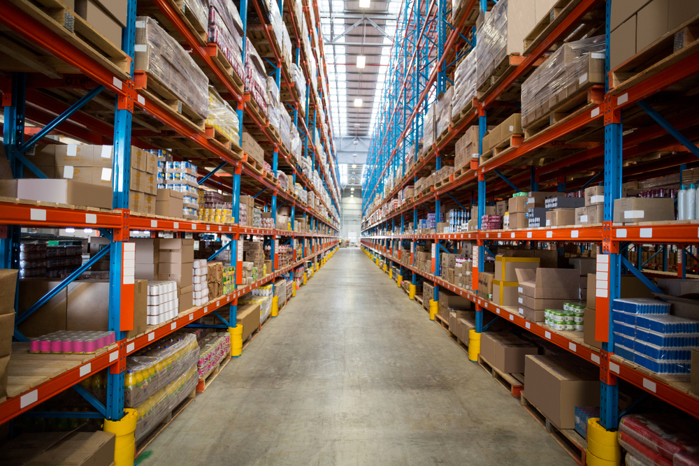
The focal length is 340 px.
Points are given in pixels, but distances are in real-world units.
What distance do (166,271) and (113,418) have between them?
141 centimetres

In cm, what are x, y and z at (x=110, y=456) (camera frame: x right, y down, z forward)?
(-168, 157, 237)

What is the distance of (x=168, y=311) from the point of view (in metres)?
3.22

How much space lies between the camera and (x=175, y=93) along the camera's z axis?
10.6 feet

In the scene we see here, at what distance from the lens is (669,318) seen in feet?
7.51

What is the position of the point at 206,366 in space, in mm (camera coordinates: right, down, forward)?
(-1714, 1601, 4062)

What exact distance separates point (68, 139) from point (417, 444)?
20.3 feet

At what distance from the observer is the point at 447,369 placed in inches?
184

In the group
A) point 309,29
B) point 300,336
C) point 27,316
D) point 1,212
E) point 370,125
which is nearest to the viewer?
point 1,212

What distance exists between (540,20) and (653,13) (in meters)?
1.37

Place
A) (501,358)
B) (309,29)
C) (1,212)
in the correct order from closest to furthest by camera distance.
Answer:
(1,212) → (501,358) → (309,29)

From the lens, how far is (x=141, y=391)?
9.03 ft

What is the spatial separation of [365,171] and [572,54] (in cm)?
3848

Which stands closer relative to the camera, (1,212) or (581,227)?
(1,212)

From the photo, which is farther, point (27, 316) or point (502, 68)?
point (502, 68)

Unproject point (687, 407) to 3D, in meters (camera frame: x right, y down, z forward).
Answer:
(1.93, 1.00, 1.94)

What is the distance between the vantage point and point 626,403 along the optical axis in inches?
113

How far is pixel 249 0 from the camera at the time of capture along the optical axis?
21.1 ft

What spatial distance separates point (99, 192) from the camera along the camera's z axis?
238 cm

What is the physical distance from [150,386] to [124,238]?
1302 mm

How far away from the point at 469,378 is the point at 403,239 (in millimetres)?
10455

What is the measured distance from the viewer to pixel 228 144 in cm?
471

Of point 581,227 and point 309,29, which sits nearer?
point 581,227
